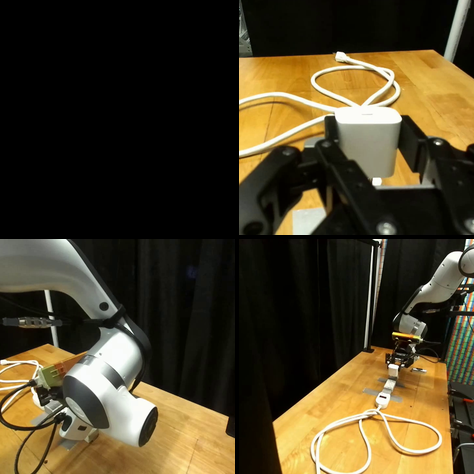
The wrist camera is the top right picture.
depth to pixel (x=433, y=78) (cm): 57.8
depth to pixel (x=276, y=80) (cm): 54.2
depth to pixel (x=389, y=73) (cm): 55.5
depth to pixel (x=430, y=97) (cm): 50.2
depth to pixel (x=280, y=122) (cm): 40.3
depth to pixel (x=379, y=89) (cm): 47.3
